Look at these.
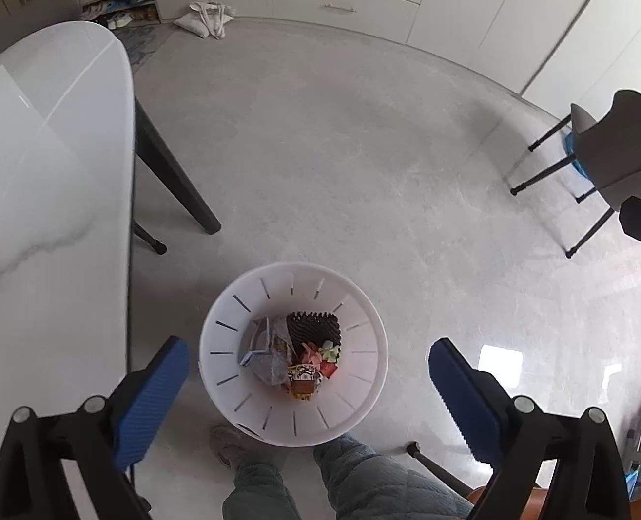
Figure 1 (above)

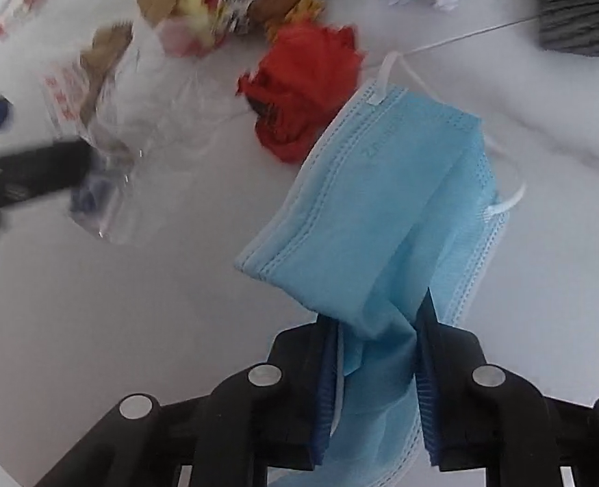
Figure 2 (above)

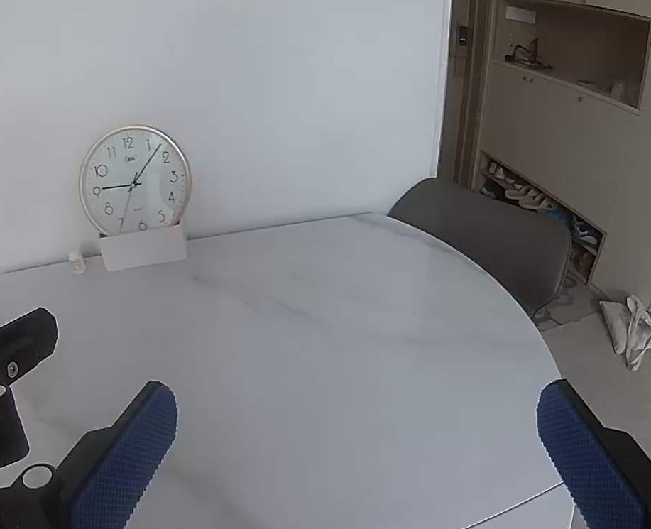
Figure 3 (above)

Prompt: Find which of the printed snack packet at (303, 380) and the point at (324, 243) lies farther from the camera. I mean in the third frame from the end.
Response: The point at (324, 243)

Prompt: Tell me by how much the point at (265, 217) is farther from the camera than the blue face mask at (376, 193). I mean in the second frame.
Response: 8.7cm

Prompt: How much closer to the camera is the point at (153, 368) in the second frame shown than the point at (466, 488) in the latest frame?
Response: 27.0cm

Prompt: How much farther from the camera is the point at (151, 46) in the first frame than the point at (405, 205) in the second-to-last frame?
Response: 113.1cm

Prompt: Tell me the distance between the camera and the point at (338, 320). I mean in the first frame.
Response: 51.3cm

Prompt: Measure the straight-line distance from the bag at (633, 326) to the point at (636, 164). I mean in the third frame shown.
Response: 73.4cm

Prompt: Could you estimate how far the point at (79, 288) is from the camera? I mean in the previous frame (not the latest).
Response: 24.9cm

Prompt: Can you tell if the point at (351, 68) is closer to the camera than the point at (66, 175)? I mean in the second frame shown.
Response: No

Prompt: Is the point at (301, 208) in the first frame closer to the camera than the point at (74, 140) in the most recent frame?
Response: No

